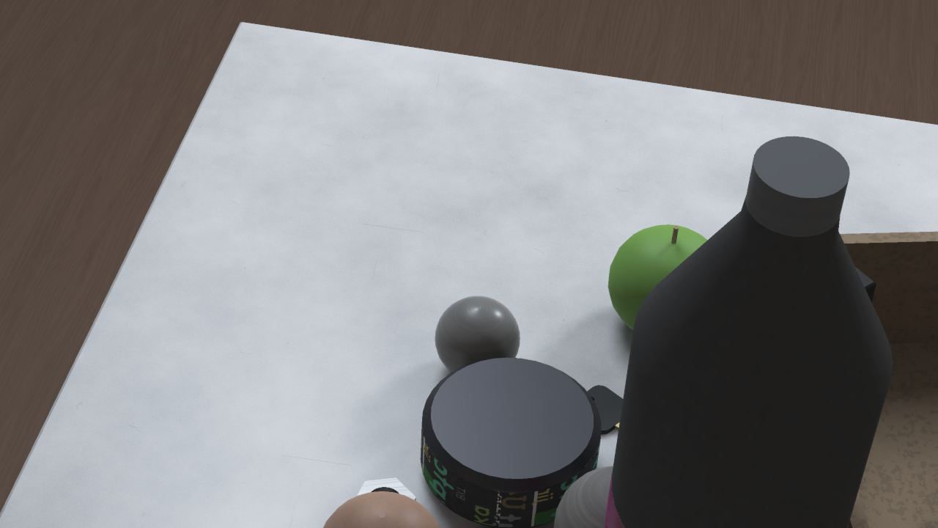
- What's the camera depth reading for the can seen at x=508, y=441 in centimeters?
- 84.3 cm.
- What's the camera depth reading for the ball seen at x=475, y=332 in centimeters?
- 88.9 cm.
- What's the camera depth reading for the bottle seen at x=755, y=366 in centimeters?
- 57.9 cm.
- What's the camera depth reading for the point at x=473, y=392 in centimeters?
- 86.4 cm.
